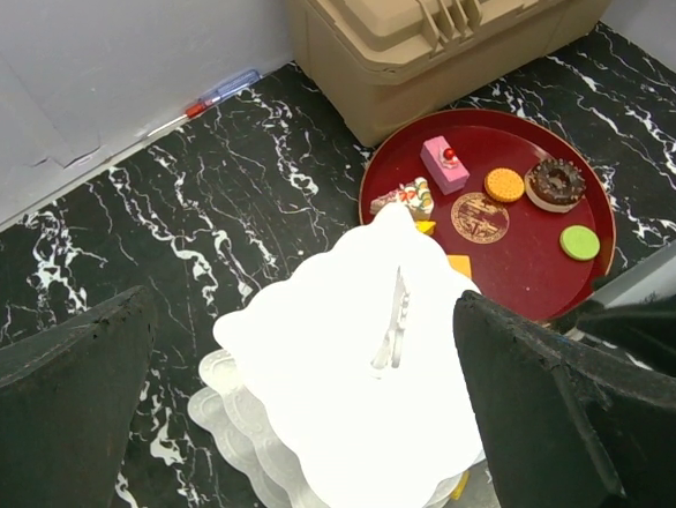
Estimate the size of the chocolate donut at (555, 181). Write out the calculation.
Physical size ≈ 7.0 cm
Opposite edges: (536, 204), (575, 165)
Size in pixels = √((575 − 536)² + (204 − 165)²) = 55 px
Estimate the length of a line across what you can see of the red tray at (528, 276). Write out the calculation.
Physical size ≈ 30.0 cm
Opposite edges: (390, 137), (608, 267)
Size in pixels = √((608 − 390)² + (267 − 137)²) = 254 px
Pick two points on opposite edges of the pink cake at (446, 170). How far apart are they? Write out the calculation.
Physical size ≈ 7.2 cm
Opposite edges: (427, 141), (459, 189)
Size in pixels = √((459 − 427)² + (189 − 141)²) = 58 px
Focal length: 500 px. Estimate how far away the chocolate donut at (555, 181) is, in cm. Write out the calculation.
Depth = focal length × physical size ÷ size in pixels = 500 × 7.0 ÷ 55 = 63.6 cm
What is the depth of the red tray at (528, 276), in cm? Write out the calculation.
Depth = focal length × physical size ÷ size in pixels = 500 × 30.0 ÷ 254 = 59.1 cm
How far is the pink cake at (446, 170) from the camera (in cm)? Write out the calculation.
Depth = focal length × physical size ÷ size in pixels = 500 × 7.2 ÷ 58 = 62.1 cm
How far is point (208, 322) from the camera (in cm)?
57.1
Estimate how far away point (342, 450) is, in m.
0.269
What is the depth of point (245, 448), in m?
0.490
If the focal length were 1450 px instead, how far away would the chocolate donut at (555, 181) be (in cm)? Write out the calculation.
Depth = focal length × physical size ÷ size in pixels = 1450 × 7.0 ÷ 55 = 184.5 cm
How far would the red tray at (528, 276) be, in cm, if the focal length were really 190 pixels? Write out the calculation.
Depth = focal length × physical size ÷ size in pixels = 190 × 30.0 ÷ 254 = 22.4 cm
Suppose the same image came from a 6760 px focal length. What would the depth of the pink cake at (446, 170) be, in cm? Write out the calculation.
Depth = focal length × physical size ÷ size in pixels = 6760 × 7.2 ÷ 58 = 839.2 cm
